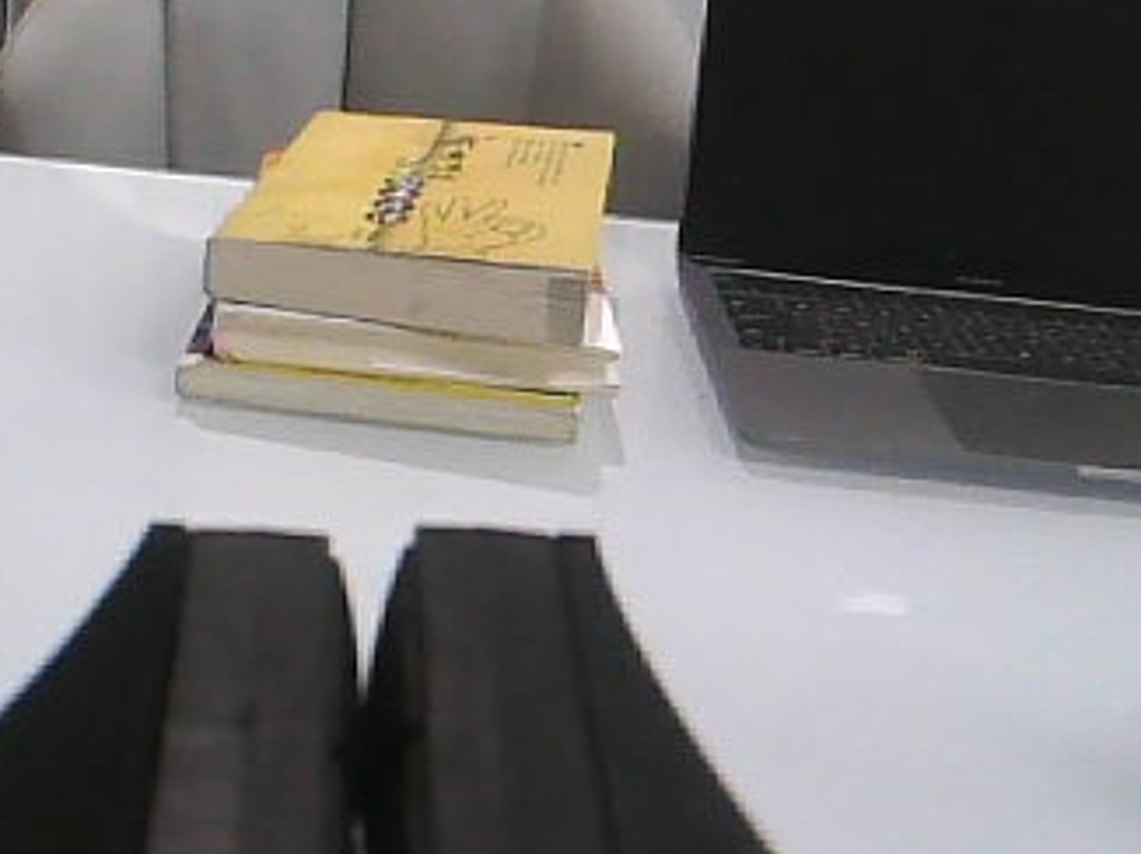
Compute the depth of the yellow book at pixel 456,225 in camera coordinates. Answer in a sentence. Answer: Its depth is about 26.6 inches.
